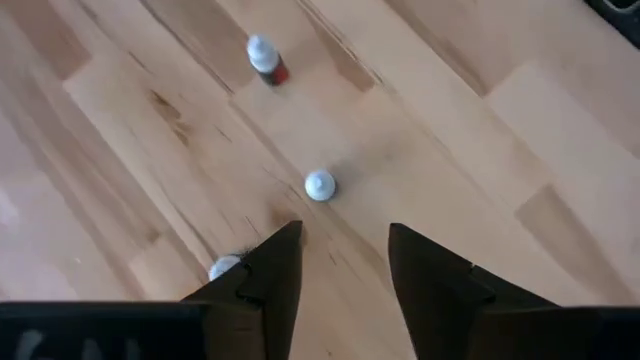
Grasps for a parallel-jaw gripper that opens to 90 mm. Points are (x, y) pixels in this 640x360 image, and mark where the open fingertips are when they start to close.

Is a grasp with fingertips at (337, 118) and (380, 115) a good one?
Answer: No

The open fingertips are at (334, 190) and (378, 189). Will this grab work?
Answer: No

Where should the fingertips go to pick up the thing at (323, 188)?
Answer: [[296, 190], [351, 185]]

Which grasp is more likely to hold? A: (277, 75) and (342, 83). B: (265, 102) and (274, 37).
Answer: B

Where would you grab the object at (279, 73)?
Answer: [[248, 85], [297, 55]]

